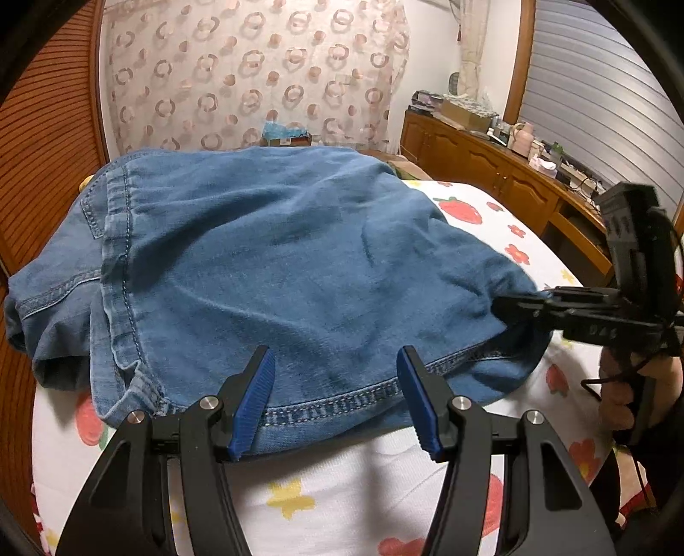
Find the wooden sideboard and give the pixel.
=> (492, 167)
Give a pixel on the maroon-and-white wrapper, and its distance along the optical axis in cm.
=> This photo doesn't show any maroon-and-white wrapper.
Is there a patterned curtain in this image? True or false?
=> True
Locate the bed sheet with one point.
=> (342, 492)
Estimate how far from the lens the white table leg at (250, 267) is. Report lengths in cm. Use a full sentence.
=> I can't spot any white table leg.
